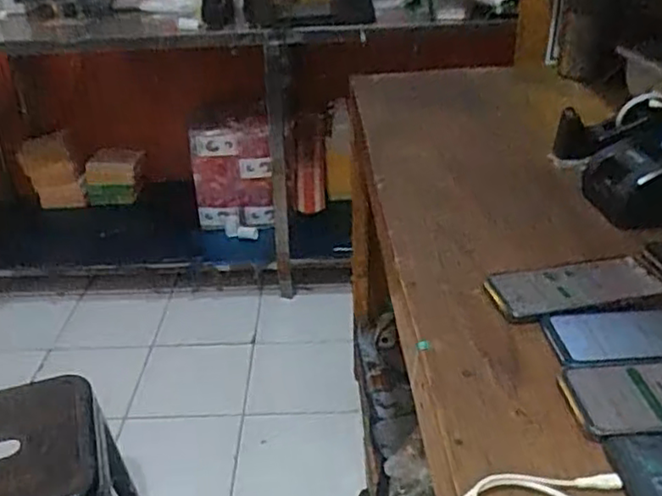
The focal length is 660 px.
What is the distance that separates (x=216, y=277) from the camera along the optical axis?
2008 mm

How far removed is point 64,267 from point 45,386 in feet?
3.094

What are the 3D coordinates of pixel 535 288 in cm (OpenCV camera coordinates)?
(20.3, 4.0, 65.9)

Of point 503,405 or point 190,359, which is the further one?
point 190,359

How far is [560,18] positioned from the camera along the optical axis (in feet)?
4.001

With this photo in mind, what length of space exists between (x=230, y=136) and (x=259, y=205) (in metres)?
0.274

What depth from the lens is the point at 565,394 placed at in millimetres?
537

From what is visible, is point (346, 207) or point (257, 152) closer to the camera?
point (257, 152)

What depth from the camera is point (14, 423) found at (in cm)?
98.5

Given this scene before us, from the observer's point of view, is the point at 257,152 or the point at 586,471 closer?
the point at 586,471

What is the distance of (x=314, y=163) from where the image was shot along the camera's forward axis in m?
1.973

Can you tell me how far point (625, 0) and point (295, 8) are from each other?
0.766 meters

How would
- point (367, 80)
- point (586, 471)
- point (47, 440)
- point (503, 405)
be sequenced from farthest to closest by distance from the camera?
point (367, 80), point (47, 440), point (503, 405), point (586, 471)

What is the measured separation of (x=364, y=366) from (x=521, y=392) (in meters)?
0.991

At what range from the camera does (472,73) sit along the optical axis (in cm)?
129.9

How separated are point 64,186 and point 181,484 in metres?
1.075

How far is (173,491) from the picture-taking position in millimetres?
1519

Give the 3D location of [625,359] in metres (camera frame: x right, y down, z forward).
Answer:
(0.250, 0.095, 0.564)

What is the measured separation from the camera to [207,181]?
2.057m

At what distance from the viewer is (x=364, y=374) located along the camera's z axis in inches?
59.94

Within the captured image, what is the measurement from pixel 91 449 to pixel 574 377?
705 mm

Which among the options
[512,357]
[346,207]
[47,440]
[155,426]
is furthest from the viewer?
[346,207]

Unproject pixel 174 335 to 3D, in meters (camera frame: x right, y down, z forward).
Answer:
(-0.444, 0.248, 1.856)
